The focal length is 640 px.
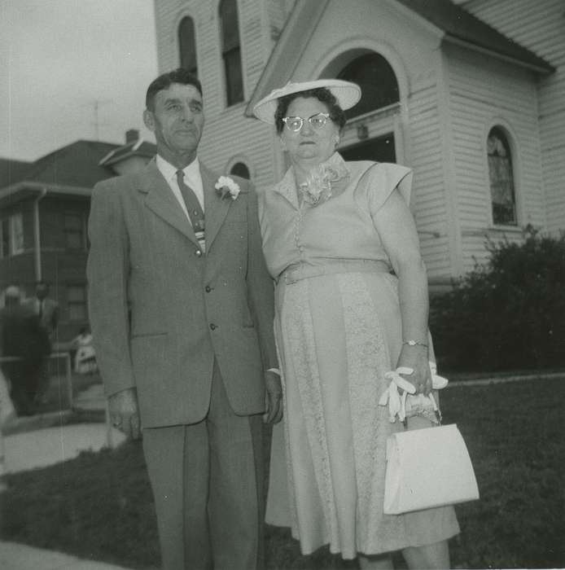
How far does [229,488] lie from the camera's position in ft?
7.43

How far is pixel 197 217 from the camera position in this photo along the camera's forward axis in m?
2.30

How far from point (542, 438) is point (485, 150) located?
7.19ft

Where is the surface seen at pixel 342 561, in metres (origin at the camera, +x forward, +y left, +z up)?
(3.08, -0.29, -1.33)

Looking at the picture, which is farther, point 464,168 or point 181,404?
point 464,168

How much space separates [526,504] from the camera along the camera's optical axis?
3074 mm

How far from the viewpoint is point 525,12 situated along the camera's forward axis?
4.29 meters

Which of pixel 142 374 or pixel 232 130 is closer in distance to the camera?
pixel 142 374

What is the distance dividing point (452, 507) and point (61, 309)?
9.65ft

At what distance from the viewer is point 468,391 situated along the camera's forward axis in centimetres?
444

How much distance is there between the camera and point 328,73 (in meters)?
5.39

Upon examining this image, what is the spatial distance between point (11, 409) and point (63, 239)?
1185 mm

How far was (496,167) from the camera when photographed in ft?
15.3

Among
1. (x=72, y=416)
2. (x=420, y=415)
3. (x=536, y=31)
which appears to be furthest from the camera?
(x=72, y=416)

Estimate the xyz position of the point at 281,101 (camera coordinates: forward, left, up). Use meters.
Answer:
(2.29, 0.00, 0.66)

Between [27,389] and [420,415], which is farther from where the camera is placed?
[27,389]

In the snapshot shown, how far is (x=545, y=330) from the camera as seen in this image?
399 cm

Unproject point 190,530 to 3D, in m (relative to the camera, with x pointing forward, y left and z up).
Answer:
(2.22, 0.32, -0.85)

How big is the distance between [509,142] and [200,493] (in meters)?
3.36

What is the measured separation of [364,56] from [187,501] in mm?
4470

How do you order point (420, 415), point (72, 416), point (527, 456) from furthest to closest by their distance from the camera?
point (72, 416) > point (527, 456) > point (420, 415)

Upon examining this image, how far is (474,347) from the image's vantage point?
4262 mm

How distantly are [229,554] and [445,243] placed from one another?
9.08ft
